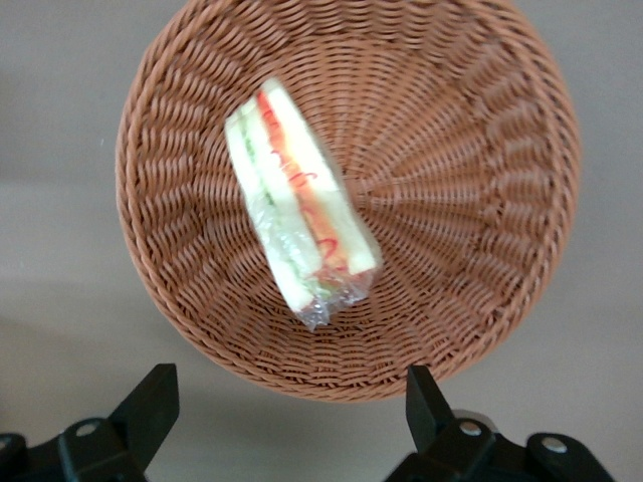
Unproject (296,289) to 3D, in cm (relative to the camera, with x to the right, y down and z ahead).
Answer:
(-1.3, 2.1, 18.5)

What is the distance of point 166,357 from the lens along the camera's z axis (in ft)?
1.125

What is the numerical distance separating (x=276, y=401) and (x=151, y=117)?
0.255 m

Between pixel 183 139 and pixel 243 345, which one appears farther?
pixel 243 345

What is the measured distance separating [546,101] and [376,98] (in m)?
0.104

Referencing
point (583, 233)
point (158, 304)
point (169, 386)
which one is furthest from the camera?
point (583, 233)

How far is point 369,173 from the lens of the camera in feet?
0.923

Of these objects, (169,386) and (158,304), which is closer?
(169,386)

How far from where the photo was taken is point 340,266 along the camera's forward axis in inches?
7.24

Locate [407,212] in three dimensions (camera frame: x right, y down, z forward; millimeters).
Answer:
(61, -25, 288)

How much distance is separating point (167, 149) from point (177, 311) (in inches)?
4.39

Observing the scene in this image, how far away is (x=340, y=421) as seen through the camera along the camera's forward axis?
35.6cm

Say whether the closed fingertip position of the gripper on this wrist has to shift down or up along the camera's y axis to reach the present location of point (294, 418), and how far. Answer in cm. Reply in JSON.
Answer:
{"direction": "down", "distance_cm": 10.5}

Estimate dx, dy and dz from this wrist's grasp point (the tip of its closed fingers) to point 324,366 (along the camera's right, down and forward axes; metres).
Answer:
(0.012, 0.039, 0.135)

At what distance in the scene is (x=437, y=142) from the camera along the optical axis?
0.895ft

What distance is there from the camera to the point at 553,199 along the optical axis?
0.796 feet

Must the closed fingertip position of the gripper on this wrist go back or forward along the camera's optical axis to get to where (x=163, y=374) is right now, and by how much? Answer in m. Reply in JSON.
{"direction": "back", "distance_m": 0.027}

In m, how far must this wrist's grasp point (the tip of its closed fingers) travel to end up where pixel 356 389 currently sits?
0.137

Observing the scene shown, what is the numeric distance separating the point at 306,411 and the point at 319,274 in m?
0.219

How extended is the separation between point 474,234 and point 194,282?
212 mm

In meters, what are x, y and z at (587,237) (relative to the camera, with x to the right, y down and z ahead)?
(0.207, -0.007, 0.304)

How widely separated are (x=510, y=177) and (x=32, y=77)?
0.350m

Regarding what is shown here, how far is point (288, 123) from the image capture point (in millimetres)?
226

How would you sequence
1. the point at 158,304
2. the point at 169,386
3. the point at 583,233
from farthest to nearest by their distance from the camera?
the point at 583,233 → the point at 158,304 → the point at 169,386

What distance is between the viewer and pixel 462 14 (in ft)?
0.728

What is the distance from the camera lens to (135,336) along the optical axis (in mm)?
338

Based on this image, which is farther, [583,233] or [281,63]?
[583,233]
